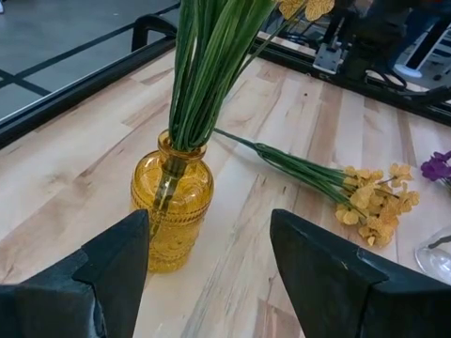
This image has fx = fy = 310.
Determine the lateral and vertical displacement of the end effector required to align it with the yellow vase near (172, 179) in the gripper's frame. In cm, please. Left: 1.7 cm / down: 2.2 cm
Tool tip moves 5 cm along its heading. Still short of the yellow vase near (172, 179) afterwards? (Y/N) Y
